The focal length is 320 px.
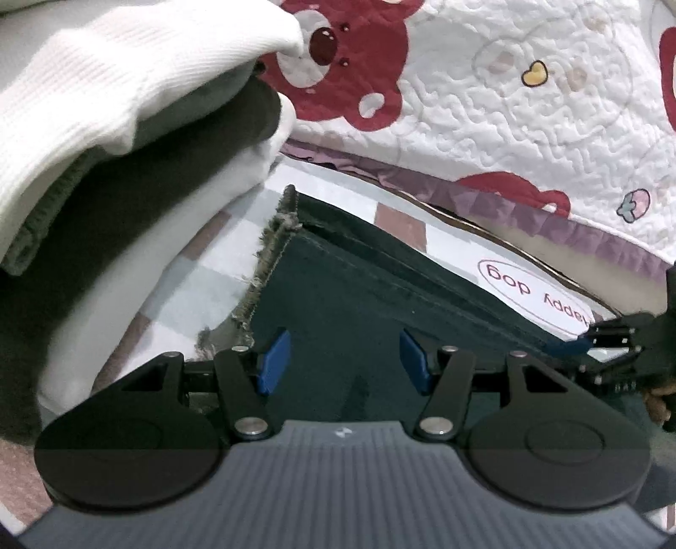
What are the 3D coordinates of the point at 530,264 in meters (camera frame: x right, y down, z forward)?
(0.303, 0.006, 0.447)

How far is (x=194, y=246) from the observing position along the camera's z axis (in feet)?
0.83

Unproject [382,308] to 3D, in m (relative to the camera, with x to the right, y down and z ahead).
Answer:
(0.034, 0.040, 0.261)

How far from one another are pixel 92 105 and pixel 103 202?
68mm

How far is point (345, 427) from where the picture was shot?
0.06m

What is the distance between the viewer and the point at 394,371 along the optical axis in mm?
222

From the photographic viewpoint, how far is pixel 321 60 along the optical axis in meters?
0.36

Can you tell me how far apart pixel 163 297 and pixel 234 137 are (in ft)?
0.44

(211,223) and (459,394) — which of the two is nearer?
(459,394)

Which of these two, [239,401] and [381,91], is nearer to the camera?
[239,401]

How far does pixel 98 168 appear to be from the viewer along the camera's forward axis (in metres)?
0.12

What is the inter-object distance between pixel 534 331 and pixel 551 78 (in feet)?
1.08

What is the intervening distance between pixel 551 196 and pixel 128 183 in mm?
505

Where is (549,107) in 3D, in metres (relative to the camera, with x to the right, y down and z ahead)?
(0.280, -0.207, 0.322)

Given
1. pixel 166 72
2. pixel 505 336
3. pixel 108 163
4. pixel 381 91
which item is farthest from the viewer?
pixel 381 91

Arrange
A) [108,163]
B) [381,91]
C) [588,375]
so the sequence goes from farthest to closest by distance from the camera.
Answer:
[381,91], [588,375], [108,163]

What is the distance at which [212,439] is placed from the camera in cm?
5.3

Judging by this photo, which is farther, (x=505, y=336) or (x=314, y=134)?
(x=314, y=134)

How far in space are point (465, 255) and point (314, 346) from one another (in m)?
0.26

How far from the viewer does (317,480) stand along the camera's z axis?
4.6 centimetres

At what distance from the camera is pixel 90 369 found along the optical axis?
131 millimetres

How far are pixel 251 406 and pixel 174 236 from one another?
178 mm

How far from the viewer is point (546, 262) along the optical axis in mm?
469
